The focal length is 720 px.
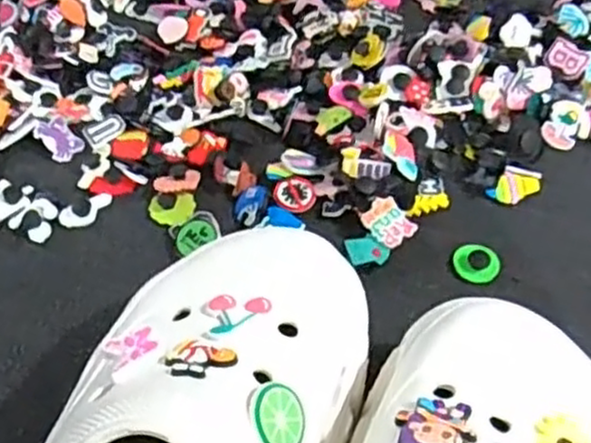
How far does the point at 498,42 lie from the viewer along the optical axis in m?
0.501

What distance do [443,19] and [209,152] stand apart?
210 millimetres

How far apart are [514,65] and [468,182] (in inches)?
3.48

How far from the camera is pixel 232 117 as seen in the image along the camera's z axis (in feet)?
1.522

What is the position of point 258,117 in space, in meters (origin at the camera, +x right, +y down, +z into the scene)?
(-0.024, -0.068, 0.465)

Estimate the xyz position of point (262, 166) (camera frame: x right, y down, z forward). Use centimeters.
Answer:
(-2.0, -3.4, 44.0)

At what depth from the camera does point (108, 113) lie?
0.468 meters

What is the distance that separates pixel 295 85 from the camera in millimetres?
477

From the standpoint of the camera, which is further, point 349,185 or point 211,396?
point 349,185

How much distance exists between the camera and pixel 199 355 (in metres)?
0.265

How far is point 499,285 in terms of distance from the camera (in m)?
0.394

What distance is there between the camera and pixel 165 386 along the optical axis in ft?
0.836

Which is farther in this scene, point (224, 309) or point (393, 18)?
point (393, 18)

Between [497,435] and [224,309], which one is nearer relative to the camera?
[497,435]

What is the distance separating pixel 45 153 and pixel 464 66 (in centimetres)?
27.2

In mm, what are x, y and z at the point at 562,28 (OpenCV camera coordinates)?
(190, -138, 516)

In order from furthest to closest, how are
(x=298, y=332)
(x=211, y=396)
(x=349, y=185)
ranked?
(x=349, y=185) > (x=298, y=332) > (x=211, y=396)

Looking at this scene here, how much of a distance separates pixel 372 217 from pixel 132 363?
0.581 ft

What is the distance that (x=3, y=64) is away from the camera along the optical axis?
48.3 centimetres

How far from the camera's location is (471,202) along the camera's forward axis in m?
0.425

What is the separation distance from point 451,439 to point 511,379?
0.044m

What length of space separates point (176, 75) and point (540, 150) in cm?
23.9

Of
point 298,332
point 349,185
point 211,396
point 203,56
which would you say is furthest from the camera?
point 203,56
